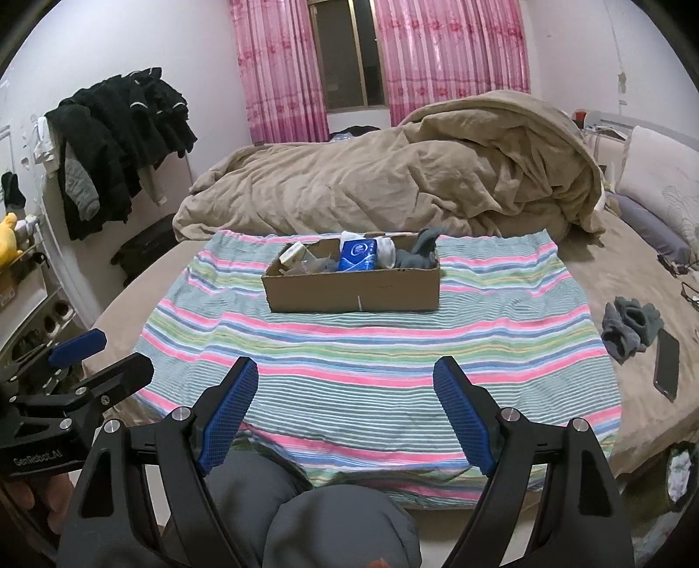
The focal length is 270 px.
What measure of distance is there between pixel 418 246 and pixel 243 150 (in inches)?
31.33

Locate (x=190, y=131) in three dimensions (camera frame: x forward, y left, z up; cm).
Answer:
(143.6, 109.4, 109.2)

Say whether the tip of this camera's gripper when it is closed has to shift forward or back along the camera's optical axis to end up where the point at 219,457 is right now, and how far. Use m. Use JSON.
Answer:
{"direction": "back", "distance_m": 0.060}

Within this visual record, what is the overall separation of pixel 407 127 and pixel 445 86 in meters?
2.214

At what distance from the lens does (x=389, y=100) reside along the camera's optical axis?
7.332 ft

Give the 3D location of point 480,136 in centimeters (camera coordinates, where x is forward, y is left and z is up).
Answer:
(45.9, -29.0, 32.0)

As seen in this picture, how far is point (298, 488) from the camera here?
233mm

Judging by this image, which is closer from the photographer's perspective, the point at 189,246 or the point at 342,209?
the point at 342,209

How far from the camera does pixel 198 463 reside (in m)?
0.057

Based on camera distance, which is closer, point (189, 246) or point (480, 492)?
point (480, 492)

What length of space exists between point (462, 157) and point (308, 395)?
0.531 meters

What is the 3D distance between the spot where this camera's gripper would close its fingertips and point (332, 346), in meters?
0.216

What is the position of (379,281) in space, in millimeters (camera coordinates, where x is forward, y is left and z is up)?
(351, -45, 6)

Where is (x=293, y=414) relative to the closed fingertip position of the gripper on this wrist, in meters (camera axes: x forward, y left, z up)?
(0.133, 0.057, -0.101)

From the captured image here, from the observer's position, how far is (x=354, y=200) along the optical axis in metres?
0.583

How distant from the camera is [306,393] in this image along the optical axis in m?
0.282

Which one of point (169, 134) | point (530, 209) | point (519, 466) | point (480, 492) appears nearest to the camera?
point (519, 466)

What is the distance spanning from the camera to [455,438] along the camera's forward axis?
23.1 centimetres

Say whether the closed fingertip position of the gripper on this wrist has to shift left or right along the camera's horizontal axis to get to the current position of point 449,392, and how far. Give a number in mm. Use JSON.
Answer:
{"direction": "right", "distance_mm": 40}

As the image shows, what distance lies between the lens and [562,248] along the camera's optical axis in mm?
532

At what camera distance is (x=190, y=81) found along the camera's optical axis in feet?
5.262

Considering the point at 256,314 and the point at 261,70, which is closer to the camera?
the point at 256,314

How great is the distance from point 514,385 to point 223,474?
1.129ft

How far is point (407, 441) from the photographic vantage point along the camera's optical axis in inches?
9.43

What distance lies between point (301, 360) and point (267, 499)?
17.4cm

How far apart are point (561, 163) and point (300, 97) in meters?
2.758

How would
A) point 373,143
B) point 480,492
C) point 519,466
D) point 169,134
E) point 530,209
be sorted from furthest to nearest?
point 169,134
point 373,143
point 530,209
point 480,492
point 519,466
